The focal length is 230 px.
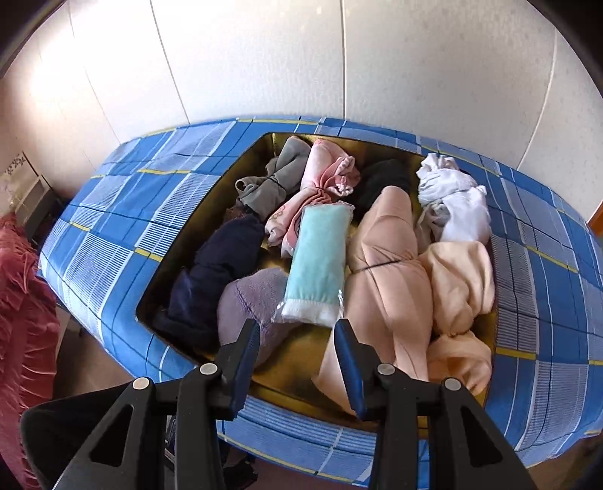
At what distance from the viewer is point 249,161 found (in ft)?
0.885

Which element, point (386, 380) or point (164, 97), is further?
point (164, 97)

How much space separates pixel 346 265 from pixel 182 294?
0.134m

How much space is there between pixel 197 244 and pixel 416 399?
221 mm

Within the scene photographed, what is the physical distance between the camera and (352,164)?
232 mm

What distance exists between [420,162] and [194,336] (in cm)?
30.2

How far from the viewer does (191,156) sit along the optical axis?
1.222 ft

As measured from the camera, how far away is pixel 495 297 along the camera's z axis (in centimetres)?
13.7

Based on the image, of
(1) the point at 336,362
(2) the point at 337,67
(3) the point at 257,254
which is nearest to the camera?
(1) the point at 336,362

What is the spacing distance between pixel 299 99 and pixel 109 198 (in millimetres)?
443

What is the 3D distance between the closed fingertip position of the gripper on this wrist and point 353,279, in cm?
5.3

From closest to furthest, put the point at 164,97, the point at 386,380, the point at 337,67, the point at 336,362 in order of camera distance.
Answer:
the point at 386,380 → the point at 336,362 → the point at 337,67 → the point at 164,97

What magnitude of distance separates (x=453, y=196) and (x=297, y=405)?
0.223 m

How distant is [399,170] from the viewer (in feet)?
0.768

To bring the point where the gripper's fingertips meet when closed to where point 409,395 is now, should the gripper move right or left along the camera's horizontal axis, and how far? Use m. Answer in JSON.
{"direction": "right", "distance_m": 0.037}

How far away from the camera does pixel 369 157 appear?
263 mm

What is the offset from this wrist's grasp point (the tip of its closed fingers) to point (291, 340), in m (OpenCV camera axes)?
(-0.007, 0.033, 0.064)

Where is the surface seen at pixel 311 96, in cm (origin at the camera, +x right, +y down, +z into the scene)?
(2.7, -31.9, 36.9)

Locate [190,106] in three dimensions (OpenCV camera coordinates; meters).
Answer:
(-0.266, -0.384, 0.440)

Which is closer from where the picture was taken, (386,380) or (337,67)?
(386,380)

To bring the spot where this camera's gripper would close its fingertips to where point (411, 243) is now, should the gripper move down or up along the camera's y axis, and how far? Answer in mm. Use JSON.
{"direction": "up", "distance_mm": 50}

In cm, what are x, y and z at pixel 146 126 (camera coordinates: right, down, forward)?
(-46.6, -41.4, 51.1)

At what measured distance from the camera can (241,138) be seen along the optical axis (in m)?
0.375

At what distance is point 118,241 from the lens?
0.926ft

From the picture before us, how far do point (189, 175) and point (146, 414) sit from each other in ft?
1.206

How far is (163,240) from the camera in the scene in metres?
0.270

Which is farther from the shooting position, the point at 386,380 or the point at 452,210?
the point at 452,210
